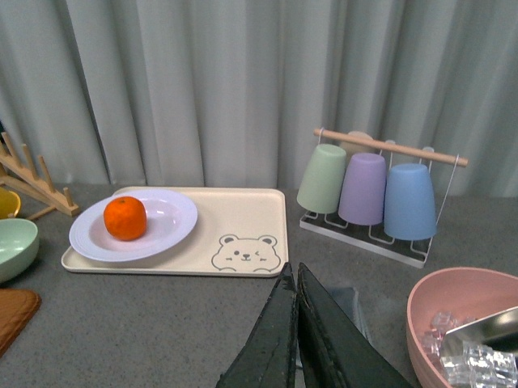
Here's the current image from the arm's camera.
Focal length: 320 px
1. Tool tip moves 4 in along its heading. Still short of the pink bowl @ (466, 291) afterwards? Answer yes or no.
Yes
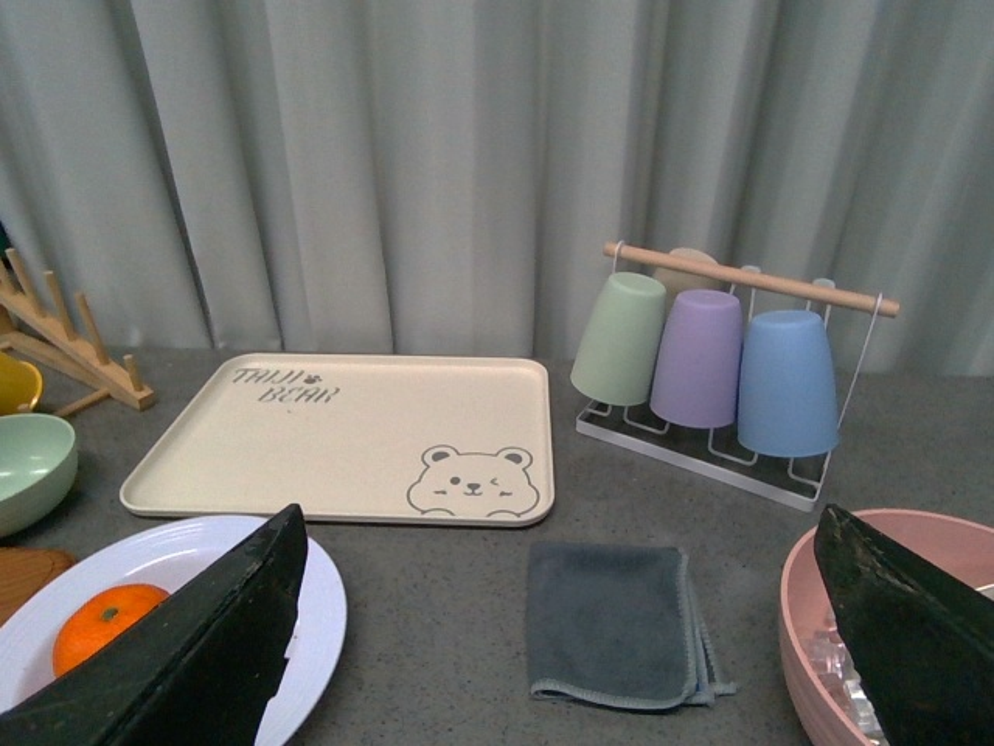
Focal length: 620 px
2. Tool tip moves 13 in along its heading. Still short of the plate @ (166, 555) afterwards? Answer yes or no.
No
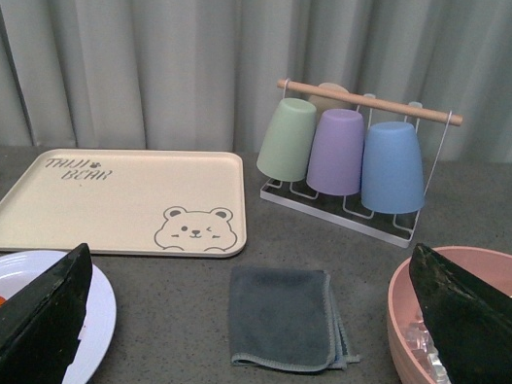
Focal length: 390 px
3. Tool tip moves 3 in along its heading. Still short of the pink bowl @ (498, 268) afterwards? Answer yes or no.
Yes
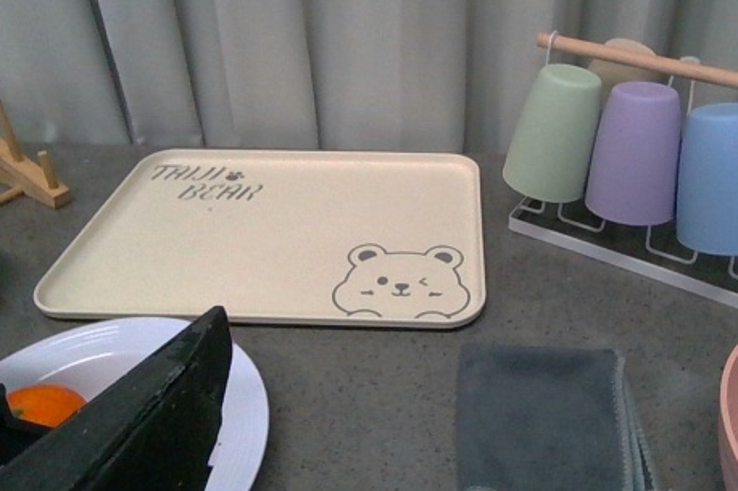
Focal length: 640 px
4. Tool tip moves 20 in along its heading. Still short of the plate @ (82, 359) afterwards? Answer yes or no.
No
